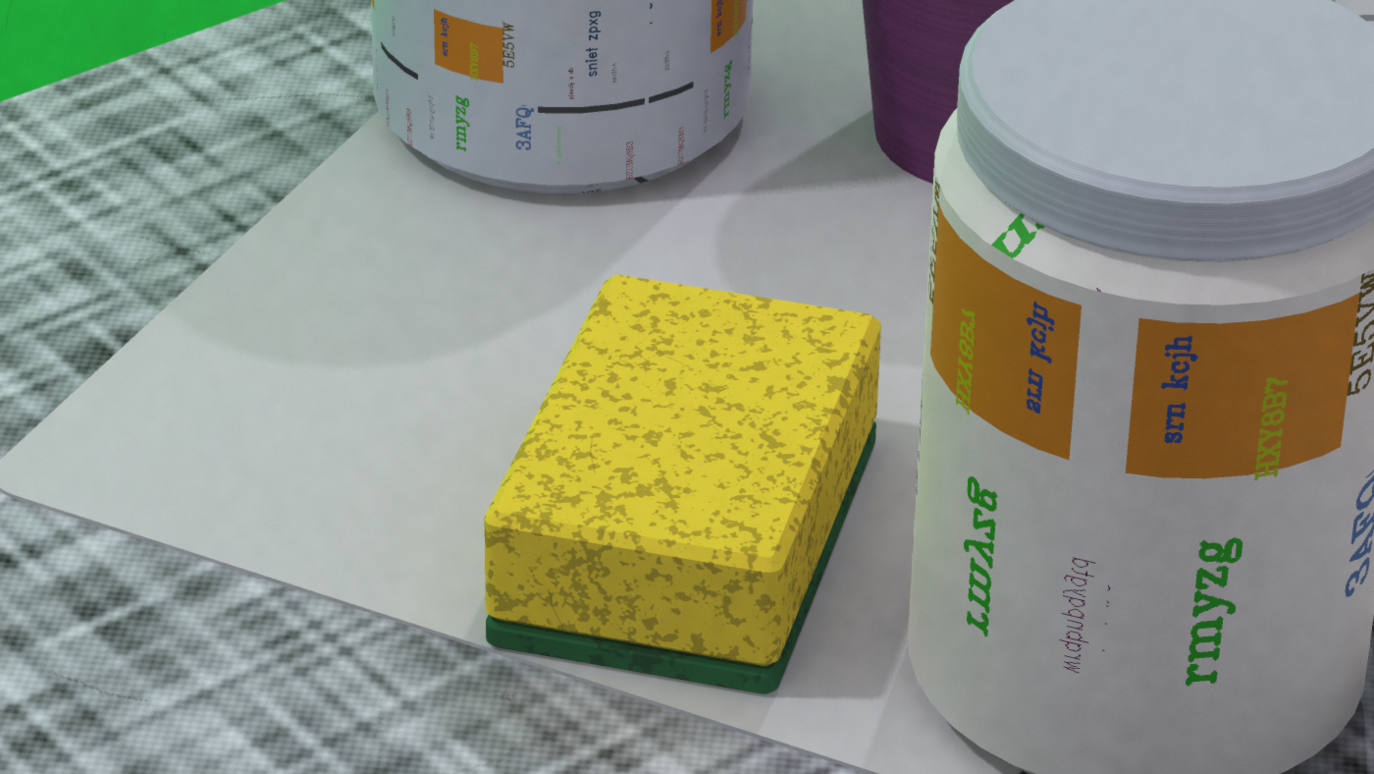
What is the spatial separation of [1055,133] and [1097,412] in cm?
4.9

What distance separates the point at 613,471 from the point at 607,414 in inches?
0.76

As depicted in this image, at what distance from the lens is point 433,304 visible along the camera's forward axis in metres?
0.943

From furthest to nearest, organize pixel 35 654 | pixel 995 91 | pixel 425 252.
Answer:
1. pixel 425 252
2. pixel 35 654
3. pixel 995 91

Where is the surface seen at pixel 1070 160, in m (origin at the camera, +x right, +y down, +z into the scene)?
(0.065, -0.038, 0.741)

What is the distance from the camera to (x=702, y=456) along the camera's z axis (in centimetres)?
84.4

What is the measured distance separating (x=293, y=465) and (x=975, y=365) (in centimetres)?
18.0

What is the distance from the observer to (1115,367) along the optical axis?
0.752 m

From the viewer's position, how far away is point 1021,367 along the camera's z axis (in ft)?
2.501

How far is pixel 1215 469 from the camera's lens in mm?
761

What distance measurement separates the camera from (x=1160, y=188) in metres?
0.735

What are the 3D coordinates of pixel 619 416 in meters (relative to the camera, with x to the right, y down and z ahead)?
(-0.013, 0.006, 0.854)

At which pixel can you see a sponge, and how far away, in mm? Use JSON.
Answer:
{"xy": [683, 484], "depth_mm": 836}

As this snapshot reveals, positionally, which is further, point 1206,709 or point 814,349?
point 814,349

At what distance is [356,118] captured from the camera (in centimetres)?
100.9

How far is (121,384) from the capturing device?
0.917m

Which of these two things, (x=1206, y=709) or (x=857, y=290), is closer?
(x=1206, y=709)

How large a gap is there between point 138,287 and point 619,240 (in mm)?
106
